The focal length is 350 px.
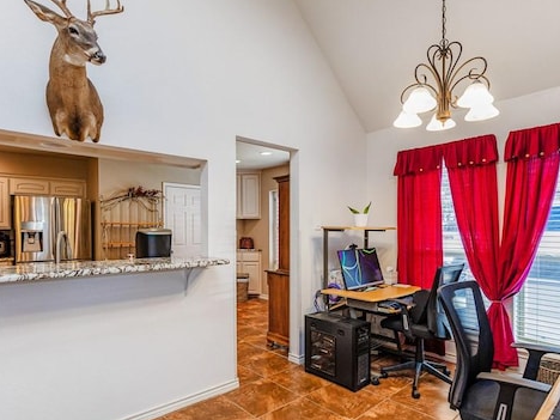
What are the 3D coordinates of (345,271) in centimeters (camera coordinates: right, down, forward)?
(65, 62, 353)

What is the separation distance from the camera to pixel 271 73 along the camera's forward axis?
3.45m

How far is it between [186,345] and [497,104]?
3.59m

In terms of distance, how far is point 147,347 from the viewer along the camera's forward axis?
2.59 metres

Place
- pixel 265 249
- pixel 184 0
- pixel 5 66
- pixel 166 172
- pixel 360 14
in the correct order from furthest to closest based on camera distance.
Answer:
pixel 265 249
pixel 166 172
pixel 360 14
pixel 184 0
pixel 5 66

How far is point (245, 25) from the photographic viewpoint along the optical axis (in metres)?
3.26

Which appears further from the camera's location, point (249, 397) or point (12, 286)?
point (249, 397)

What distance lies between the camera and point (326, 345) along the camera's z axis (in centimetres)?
328

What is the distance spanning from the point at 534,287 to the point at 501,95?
5.93 ft

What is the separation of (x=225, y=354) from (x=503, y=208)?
2901 millimetres

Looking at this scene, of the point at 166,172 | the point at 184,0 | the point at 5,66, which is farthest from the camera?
the point at 166,172

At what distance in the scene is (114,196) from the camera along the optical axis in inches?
201

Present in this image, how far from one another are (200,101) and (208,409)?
8.04ft

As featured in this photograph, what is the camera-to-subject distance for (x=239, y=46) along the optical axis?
3.20 m

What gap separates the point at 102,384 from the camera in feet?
7.79

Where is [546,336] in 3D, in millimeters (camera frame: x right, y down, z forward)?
(2376, 1135, 3098)

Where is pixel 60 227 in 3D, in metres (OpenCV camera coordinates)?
(-3.01, 0.25, 4.87)

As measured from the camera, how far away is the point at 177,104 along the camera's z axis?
2.78 m

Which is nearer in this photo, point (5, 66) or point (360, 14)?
point (5, 66)

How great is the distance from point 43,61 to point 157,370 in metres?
2.21

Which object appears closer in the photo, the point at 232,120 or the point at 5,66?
the point at 5,66

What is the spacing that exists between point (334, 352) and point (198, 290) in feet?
4.50

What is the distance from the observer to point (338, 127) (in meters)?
4.15
